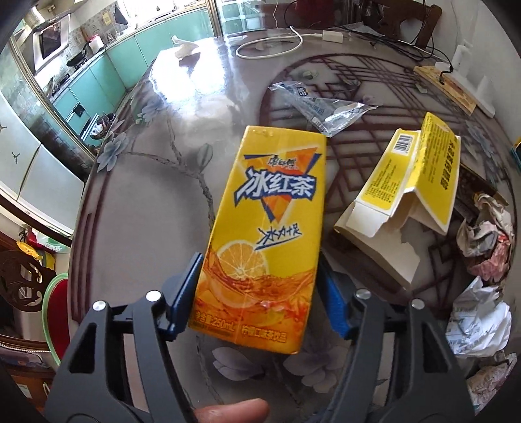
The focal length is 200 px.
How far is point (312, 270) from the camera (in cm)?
8.8
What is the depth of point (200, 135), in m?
0.191
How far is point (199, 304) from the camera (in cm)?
8.5
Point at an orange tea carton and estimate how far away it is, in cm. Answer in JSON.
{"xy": [254, 293], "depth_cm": 8.6}
